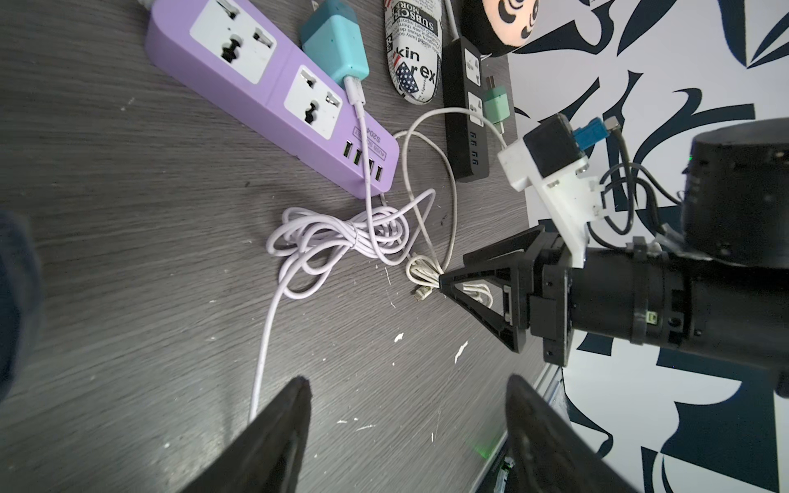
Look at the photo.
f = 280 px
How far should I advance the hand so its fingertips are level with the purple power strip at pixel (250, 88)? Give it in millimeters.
It's 108 millimeters.

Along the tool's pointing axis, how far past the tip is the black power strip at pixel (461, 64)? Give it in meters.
0.324 meters from the fingertips.

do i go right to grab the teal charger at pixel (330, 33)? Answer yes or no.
No.

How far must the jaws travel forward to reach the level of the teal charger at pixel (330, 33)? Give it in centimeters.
It's 16.0 centimeters.

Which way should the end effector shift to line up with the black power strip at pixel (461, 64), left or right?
Right, no doubt.

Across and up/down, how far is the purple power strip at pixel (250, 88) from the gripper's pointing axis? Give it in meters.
Move 0.083 meters left and 0.088 meters up.

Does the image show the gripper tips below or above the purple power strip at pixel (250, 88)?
The gripper tips appear below the purple power strip at pixel (250, 88) in the image.

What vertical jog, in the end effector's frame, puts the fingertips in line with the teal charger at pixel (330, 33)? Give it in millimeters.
Shift 119 millimeters up.

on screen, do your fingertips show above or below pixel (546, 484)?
In the camera image, the fingertips are above pixel (546, 484).

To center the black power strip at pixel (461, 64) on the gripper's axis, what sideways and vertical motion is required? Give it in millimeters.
It's 73 millimeters right and 112 millimeters up.

